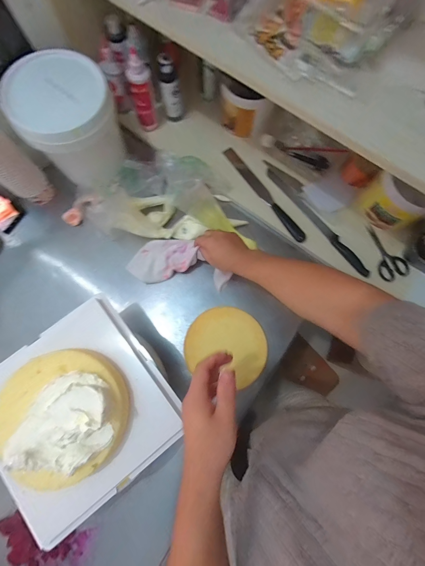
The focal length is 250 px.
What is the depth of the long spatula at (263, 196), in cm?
65.5
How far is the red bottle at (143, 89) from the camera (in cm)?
60.6
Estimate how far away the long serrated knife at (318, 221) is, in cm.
63.4
